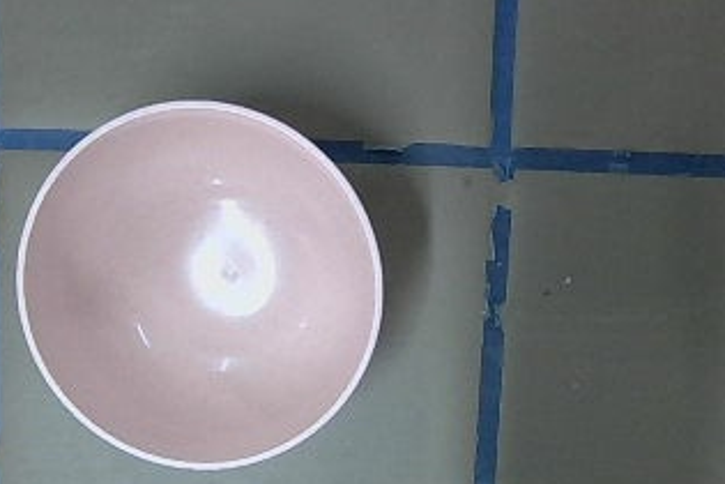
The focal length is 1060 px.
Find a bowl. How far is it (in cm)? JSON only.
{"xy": [201, 275], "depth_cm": 49.2}
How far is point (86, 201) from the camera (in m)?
0.455
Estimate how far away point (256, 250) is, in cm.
48.8
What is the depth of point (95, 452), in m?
0.513
